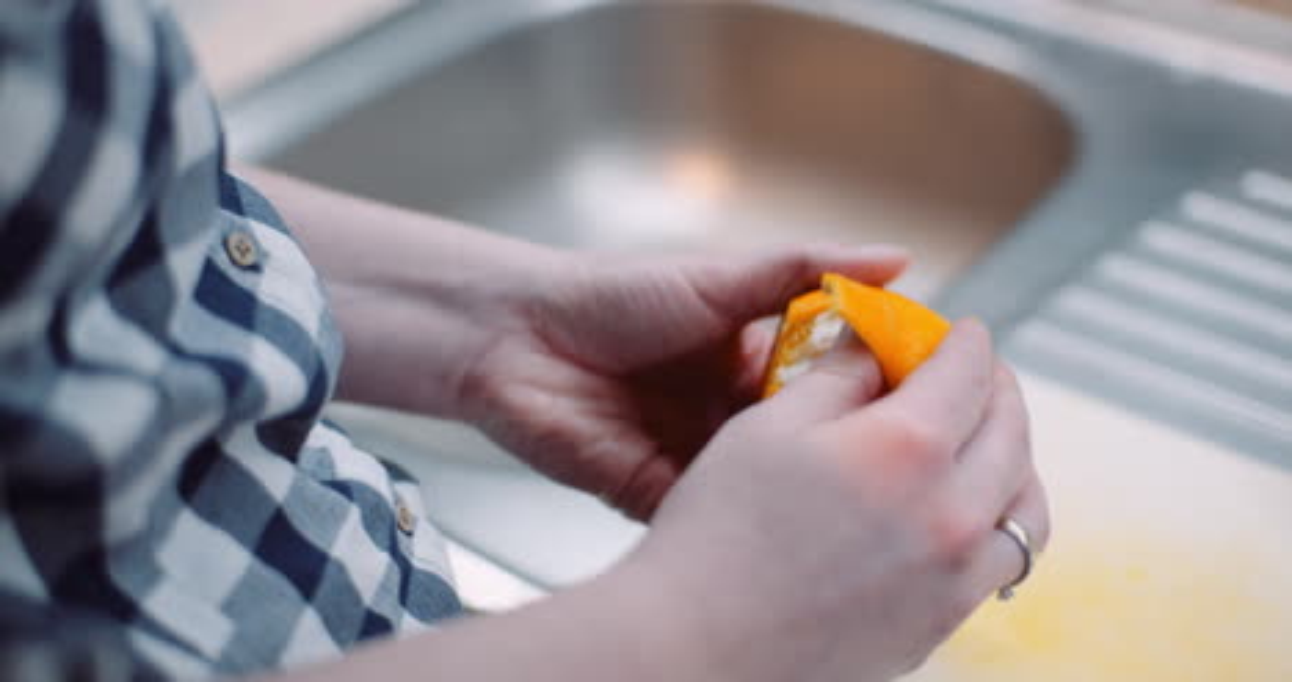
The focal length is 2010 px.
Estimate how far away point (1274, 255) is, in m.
0.746
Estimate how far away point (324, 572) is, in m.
0.541
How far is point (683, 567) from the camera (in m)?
0.510
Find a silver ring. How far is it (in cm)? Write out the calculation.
Location: (1022, 548)
Edge pixels: (1011, 597), (1017, 523)
Span in pixels = sqrt((1017 - 1011)**2 + (597 - 523)**2) = 74 px
Actual span ~ 2.1 cm
Depth = focal length * actual span / span in pixels = 2010 * 2.1 / 74 = 57.0 cm
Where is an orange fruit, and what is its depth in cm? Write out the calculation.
Location: (868, 324)
Edge pixels: (777, 338), (948, 324)
Span in pixels = sqrt((948 - 777)**2 + (338 - 324)**2) = 172 px
Actual span ~ 5.1 cm
Depth = focal length * actual span / span in pixels = 2010 * 5.1 / 172 = 59.6 cm
